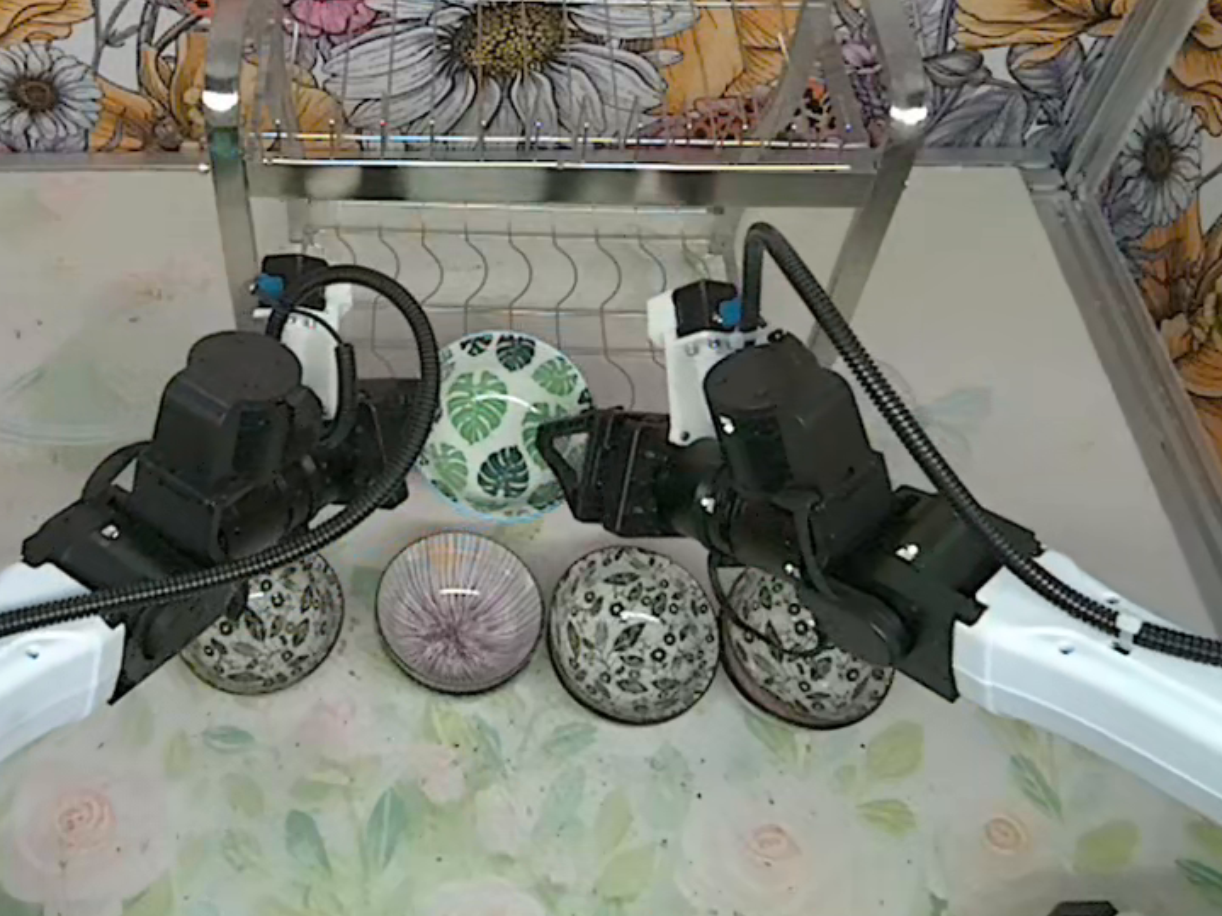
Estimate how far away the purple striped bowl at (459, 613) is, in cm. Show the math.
True span ~ 11.3 cm
Opposite edges: (400, 672), (518, 554)
Span in pixels = sqrt((518 - 400)**2 + (672 - 554)**2) = 167 px
Focal length ~ 1290 px
Distance = focal length * true span / span in pixels = 1290 * 11.3 / 167 = 87.3 cm
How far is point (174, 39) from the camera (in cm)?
116.6
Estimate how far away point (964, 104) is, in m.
1.243
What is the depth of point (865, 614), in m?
0.581
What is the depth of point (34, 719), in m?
0.543
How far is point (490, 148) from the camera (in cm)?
127.1
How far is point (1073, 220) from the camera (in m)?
1.238
